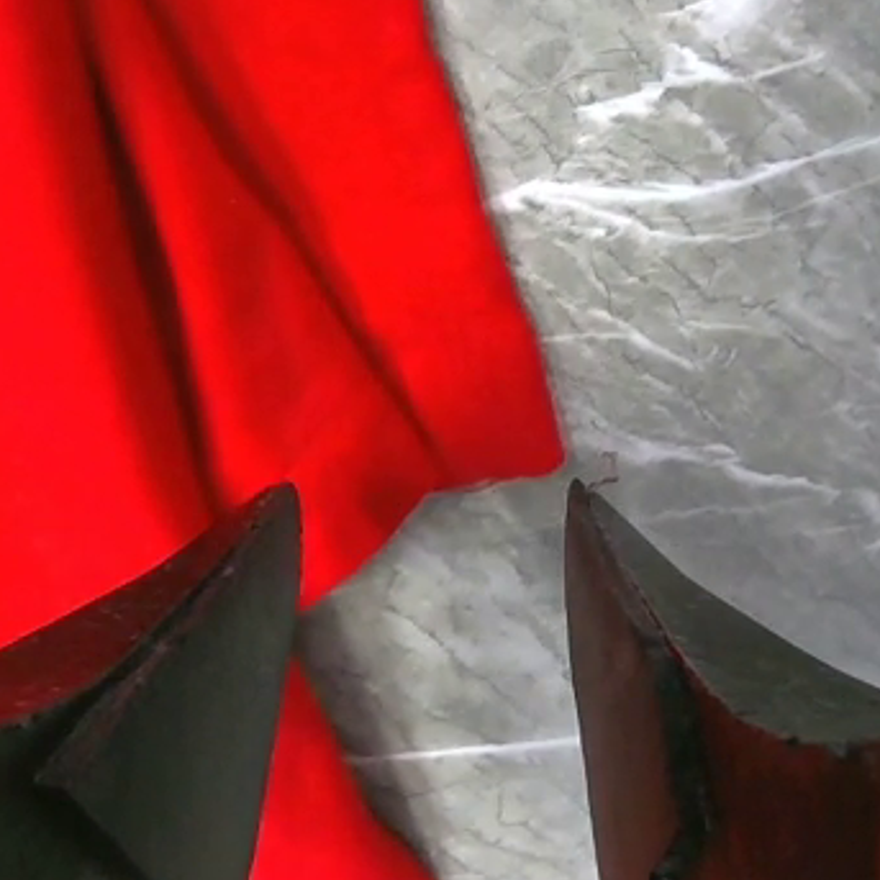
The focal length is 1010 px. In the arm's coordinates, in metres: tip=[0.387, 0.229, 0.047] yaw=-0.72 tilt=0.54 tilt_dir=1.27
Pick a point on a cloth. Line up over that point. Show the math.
Cloth: at (52, 216)
Spot straight below the gripper: (474, 430)
Offset right in the image ≈ -0.070 m
Offset up in the image ≈ 0.036 m
Image right, in the arm's axes = (cos(yaw), sin(yaw)) = (cos(-0.72), sin(-0.72)) = (0.752, -0.659)
Image up, in the arm's axes = (-sin(yaw), cos(yaw)) = (0.659, 0.752)
Move = offset right × image right + offset up × image up = -0.070 × (0.752, -0.659) + 0.036 × (0.659, 0.752) = (-0.029, 0.073) m
Goal = tip + move = (0.387, 0.229) + (-0.029, 0.073) = (0.358, 0.302) m
Length of the move = √((-0.029)² + 0.073²) = 0.079 m
Lined up before moving (within 0.02 m)? 0.079 ≥ 0.02, so no
